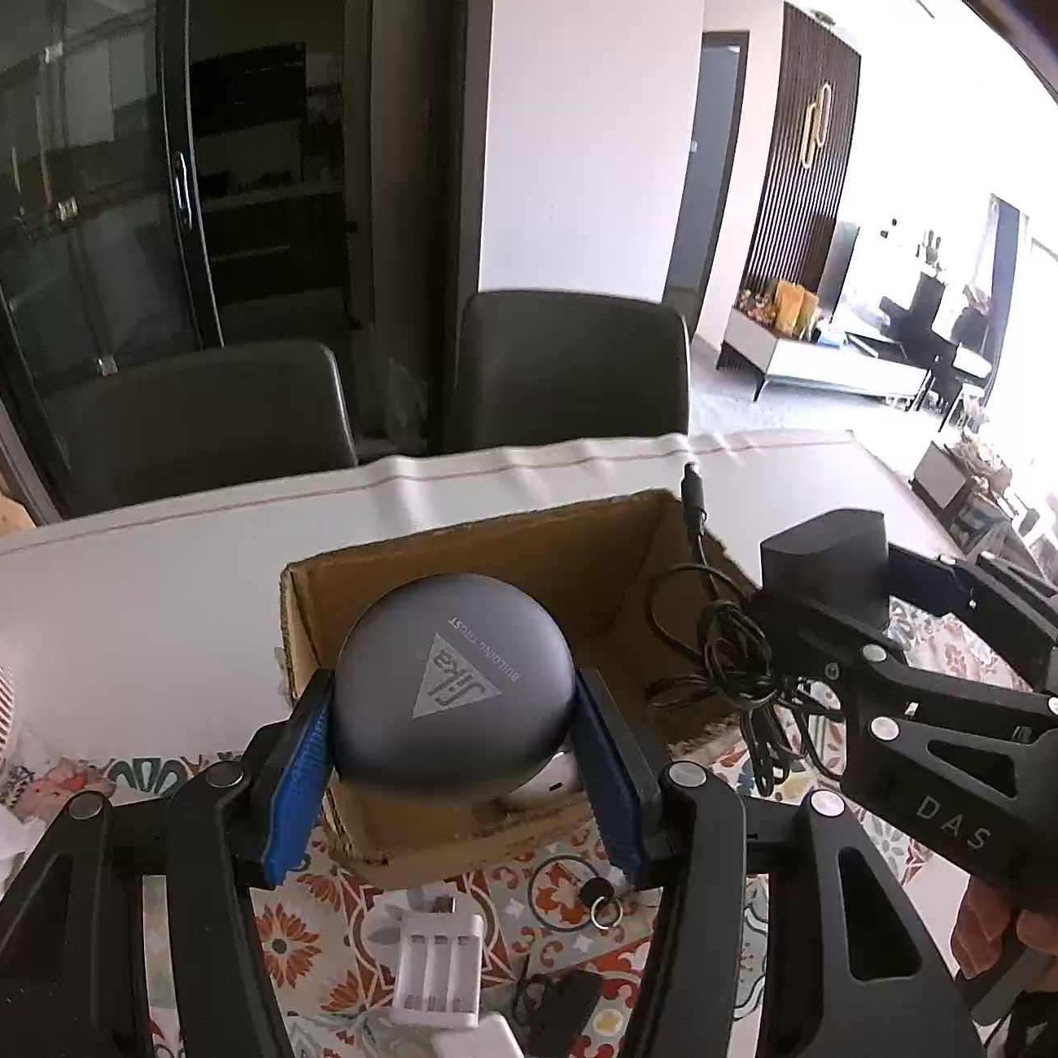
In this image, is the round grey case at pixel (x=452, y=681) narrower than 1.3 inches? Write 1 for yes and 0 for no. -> 0
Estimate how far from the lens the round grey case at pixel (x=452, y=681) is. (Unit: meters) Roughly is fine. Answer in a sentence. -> The range from the camera to the round grey case at pixel (x=452, y=681) is 0.10 meters.
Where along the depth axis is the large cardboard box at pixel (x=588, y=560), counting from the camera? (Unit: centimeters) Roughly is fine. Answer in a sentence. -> Seen from the camera, the large cardboard box at pixel (x=588, y=560) lies at a depth of 31 centimeters.
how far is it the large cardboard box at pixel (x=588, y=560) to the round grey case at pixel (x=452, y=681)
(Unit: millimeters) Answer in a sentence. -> Taking depth into account, the large cardboard box at pixel (x=588, y=560) and the round grey case at pixel (x=452, y=681) are 230 millimeters apart.
